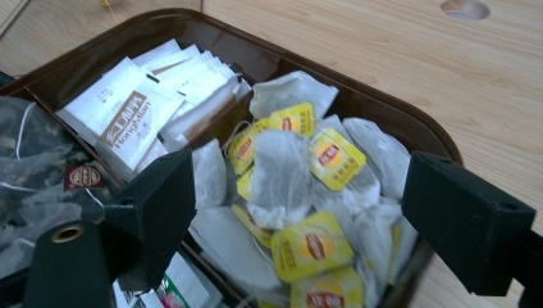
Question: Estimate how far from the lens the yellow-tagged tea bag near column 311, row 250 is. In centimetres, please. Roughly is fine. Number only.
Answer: 12

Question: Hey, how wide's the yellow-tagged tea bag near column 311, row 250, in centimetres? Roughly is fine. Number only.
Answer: 3

